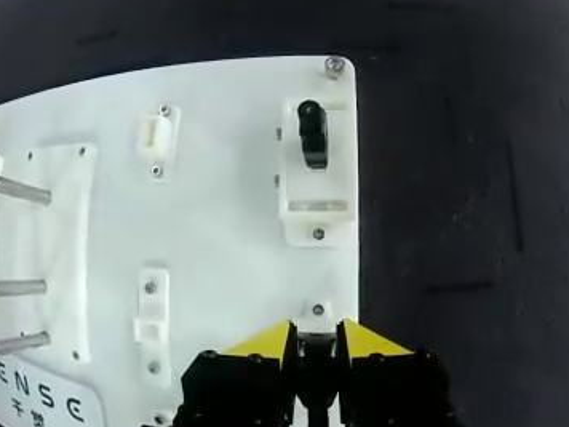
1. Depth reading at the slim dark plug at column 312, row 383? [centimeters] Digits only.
9.2
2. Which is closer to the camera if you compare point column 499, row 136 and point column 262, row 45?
point column 499, row 136
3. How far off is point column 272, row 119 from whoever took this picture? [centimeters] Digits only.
15.4
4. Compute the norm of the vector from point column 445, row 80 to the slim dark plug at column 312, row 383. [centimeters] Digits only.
15.7
